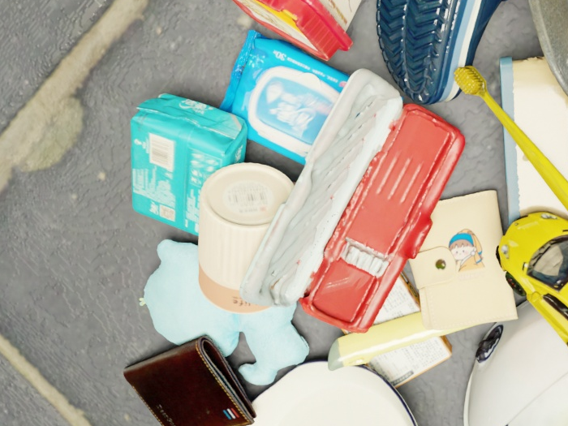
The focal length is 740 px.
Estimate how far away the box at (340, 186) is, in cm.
61.2
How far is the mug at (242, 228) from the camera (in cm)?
64.1
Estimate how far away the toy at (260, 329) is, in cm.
70.5
